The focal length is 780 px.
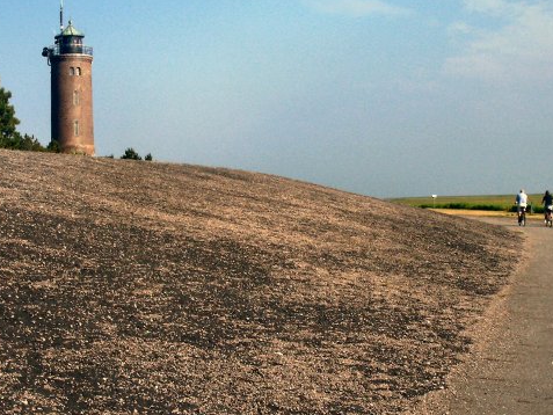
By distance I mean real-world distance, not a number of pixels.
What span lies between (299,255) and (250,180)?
48.2 ft

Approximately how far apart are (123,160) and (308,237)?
12141mm

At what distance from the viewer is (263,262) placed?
19181mm

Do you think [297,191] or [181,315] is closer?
[181,315]

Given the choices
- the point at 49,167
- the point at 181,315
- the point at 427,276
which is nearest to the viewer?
the point at 181,315

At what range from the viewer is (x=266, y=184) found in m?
34.7

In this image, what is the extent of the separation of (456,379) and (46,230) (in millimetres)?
10161

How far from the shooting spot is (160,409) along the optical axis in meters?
9.19

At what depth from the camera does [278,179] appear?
39363 millimetres

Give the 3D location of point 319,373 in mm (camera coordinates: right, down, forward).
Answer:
(616, 2381, 11254)

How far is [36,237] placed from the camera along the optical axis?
16.8m

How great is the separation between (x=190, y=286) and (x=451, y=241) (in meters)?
17.2

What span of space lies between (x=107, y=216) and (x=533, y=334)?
11.3 m

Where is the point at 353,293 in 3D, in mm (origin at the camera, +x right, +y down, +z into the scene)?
(1718, 1936, 17561)

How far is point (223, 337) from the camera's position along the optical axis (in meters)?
12.6

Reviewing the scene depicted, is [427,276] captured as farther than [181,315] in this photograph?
Yes

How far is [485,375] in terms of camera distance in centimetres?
1158

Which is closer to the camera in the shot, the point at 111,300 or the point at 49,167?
the point at 111,300

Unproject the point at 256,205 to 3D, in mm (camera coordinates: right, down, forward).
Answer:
(-709, -64, 28319)

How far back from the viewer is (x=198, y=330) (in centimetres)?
1274

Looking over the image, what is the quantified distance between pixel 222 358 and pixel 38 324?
2.73 metres

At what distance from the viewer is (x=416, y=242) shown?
28147 millimetres

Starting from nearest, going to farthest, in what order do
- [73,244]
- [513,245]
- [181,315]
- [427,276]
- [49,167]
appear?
1. [181,315]
2. [73,244]
3. [427,276]
4. [49,167]
5. [513,245]
